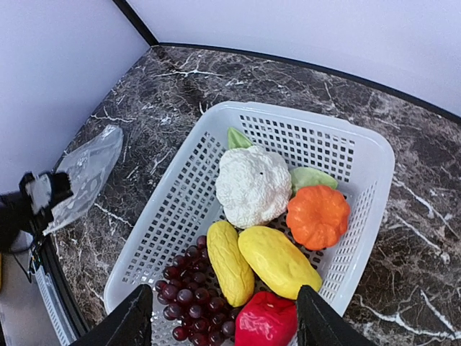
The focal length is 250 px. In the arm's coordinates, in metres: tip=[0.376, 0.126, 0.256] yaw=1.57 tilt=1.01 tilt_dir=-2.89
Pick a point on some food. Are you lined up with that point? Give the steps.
Food: pixel (269, 252)
Where the gripper would land if it went straight down: (296, 297)
Offset right in the picture ≈ -0.020 m
Offset up in the picture ≈ 0.055 m
Picture right, in the arm's axes = (cos(yaw), sin(yaw)) = (cos(1.57), sin(1.57)) = (0.001, 1.000)
Picture up, in the arm's axes = (-sin(yaw), cos(yaw)) = (-1.000, 0.001)
Move = offset right · picture right + offset up · picture up = -0.020 · (0.001, 1.000) + 0.055 · (-1.000, 0.001) = (-0.055, -0.020) m
Target = tip + move = (0.376, 0.126) + (-0.055, -0.020) = (0.321, 0.106) m
Distance to move = √((-0.055)² + (-0.020)²) = 0.059 m
Lined up (within 0.02 m)? 0.059 ≥ 0.02, so no
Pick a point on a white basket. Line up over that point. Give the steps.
White basket: pixel (349, 151)
Where the gripper would land if it went straight down: (296, 297)
Offset right in the picture ≈ 0.095 m
Offset up in the picture ≈ 0.155 m
Picture right, in the arm's axes = (cos(yaw), sin(yaw)) = (cos(1.57), sin(1.57)) = (0.001, 1.000)
Picture up, in the arm's axes = (-sin(yaw), cos(yaw)) = (-1.000, 0.001)
Move = offset right · picture right + offset up · picture up = 0.095 · (0.001, 1.000) + 0.155 · (-1.000, 0.001) = (-0.155, 0.095) m
Target = tip + move = (0.376, 0.126) + (-0.155, 0.095) = (0.221, 0.221) m
Distance to move = √((-0.155)² + 0.095²) = 0.182 m
Lined up before the move (within 0.02 m)? 0.182 ≥ 0.02, so no
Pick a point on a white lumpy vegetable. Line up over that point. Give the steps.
White lumpy vegetable: pixel (253, 182)
Where the gripper would land if it went straight down: (296, 297)
Offset right in the picture ≈ -0.029 m
Offset up in the picture ≈ 0.140 m
Picture right, in the arm's axes = (cos(yaw), sin(yaw)) = (cos(1.57), sin(1.57)) = (0.001, 1.000)
Picture up, in the arm's axes = (-sin(yaw), cos(yaw)) = (-1.000, 0.001)
Move = offset right · picture right + offset up · picture up = -0.029 · (0.001, 1.000) + 0.140 · (-1.000, 0.001) = (-0.140, -0.029) m
Target = tip + move = (0.376, 0.126) + (-0.140, -0.029) = (0.236, 0.097) m
Distance to move = √((-0.140)² + (-0.029)²) = 0.143 m
Lined up before the move (within 0.02 m)? 0.143 ≥ 0.02, so no
